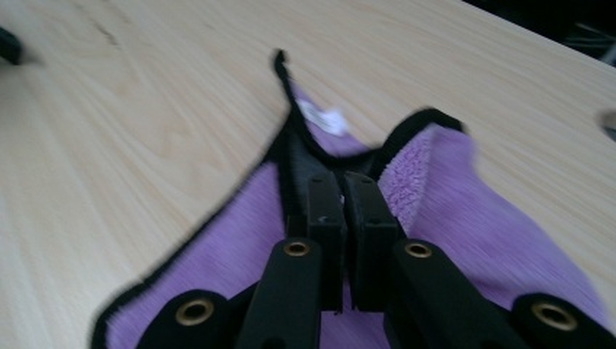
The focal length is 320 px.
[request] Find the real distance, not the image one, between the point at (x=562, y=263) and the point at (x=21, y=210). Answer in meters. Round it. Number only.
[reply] 0.30
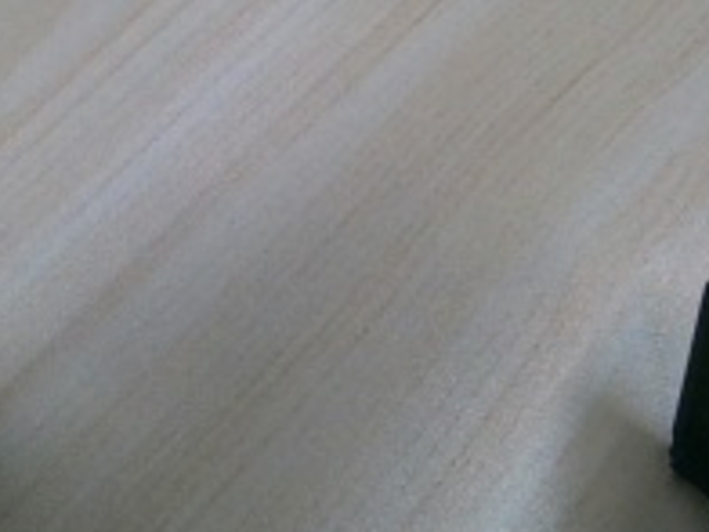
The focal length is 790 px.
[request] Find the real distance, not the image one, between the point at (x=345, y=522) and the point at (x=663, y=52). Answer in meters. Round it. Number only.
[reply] 0.09
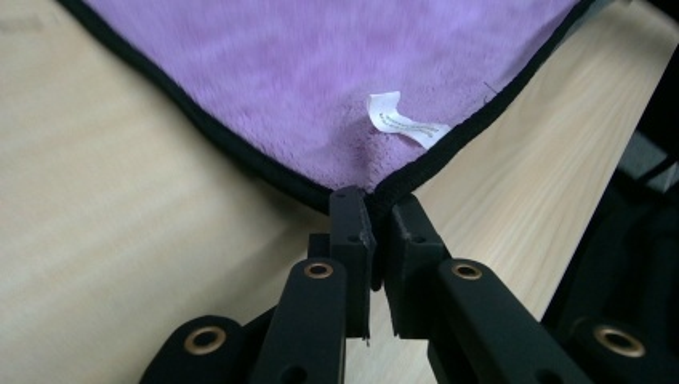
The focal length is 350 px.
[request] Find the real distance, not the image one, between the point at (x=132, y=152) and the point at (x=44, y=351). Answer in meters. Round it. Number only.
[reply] 0.08
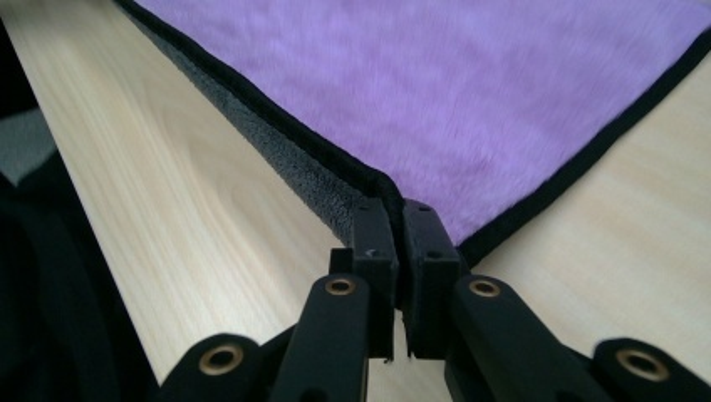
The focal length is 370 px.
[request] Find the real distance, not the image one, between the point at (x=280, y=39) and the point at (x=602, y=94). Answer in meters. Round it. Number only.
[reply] 0.20
